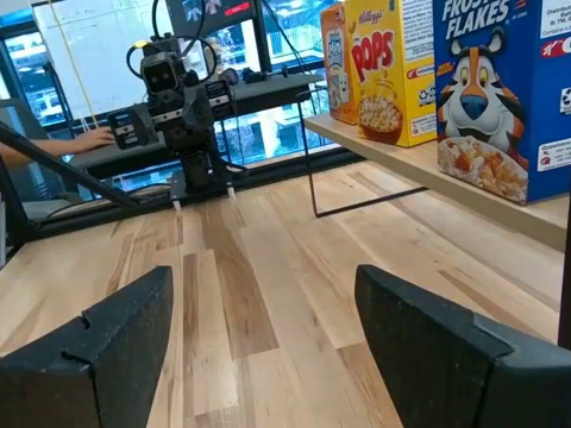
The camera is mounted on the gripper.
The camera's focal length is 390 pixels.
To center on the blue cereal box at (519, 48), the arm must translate right.
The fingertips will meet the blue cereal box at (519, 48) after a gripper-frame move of 11.1 cm right, 6.5 cm up and 8.2 cm forward.
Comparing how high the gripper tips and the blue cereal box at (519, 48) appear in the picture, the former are lower.
